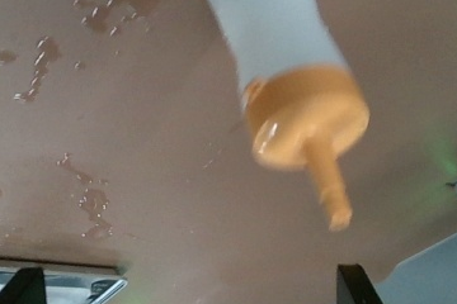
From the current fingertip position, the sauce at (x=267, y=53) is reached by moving 3 centimetres right, 7 centimetres up and 6 centimetres forward.
